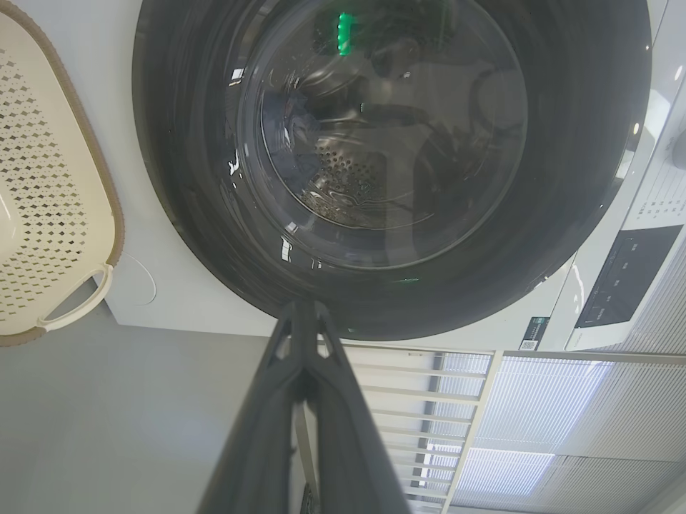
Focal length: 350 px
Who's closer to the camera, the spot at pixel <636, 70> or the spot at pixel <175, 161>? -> Of the spot at pixel <636, 70> and the spot at pixel <175, 161>, the one in front from the camera's view is the spot at pixel <636, 70>.
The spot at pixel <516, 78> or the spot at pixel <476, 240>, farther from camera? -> Checking the spot at pixel <516, 78> against the spot at pixel <476, 240>, the farther from the camera turns out to be the spot at pixel <476, 240>.
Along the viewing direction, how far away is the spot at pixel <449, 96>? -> Seen from the camera, the spot at pixel <449, 96> lies at a depth of 360 millimeters.
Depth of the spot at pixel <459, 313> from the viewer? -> Relative to the camera, the spot at pixel <459, 313> sits at a depth of 421 millimeters.
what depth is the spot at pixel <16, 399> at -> From the viewpoint of this photo, the spot at pixel <16, 399> is 404 millimeters away.
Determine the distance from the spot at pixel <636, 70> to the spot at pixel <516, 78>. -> The actual distance between the spot at pixel <636, 70> and the spot at pixel <516, 78> is close to 88 millimeters.
